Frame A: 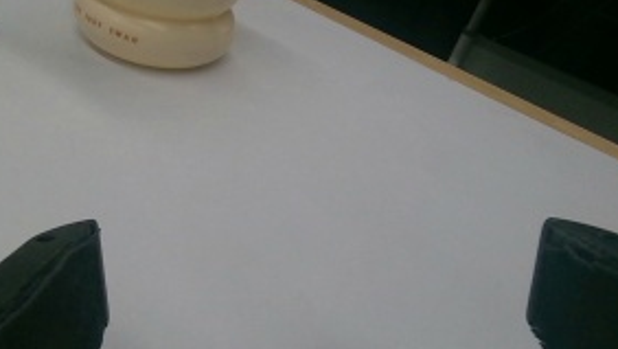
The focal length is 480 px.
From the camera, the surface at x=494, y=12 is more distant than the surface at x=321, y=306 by 1431 mm.
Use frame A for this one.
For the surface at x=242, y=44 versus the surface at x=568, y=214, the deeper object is the surface at x=242, y=44.
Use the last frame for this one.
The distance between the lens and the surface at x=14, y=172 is 195 mm.
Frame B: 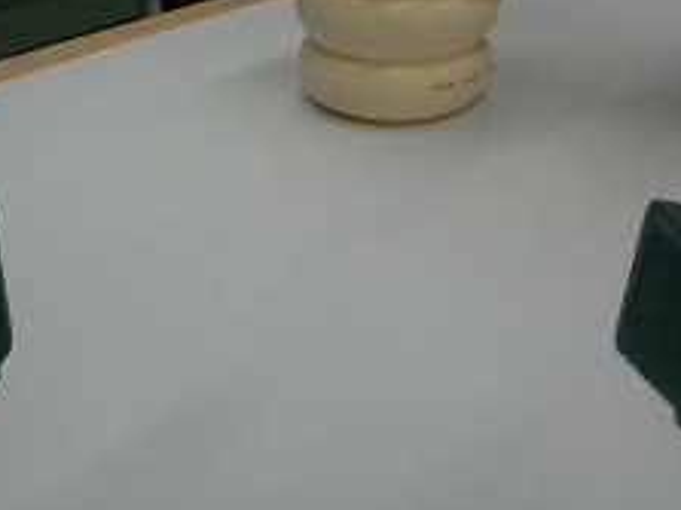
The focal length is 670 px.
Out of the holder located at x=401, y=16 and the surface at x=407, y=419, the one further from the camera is the holder located at x=401, y=16.
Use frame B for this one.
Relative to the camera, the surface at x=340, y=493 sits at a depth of 174 mm.
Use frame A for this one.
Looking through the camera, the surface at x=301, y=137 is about 285 mm away.
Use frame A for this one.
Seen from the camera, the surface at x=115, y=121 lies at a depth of 244 mm.
